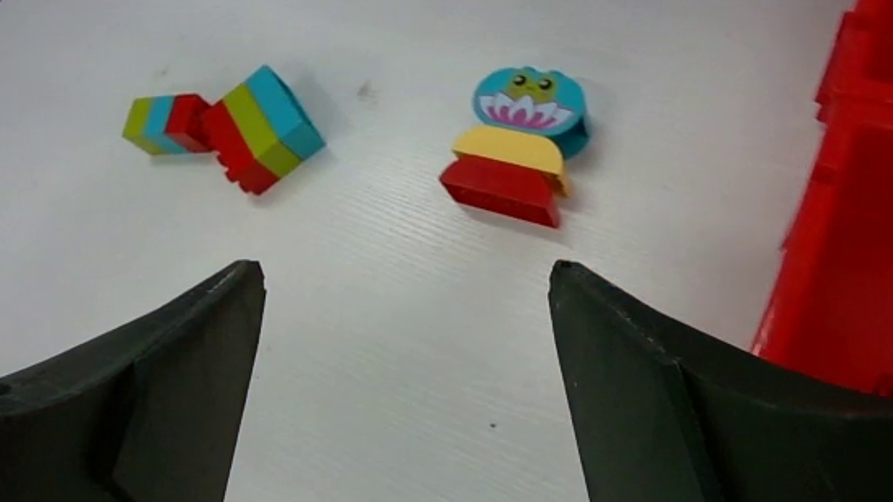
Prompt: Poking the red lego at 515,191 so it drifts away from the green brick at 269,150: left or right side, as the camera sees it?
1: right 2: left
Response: 2

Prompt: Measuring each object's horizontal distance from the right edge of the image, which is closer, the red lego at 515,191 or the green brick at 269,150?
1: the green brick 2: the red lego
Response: 2

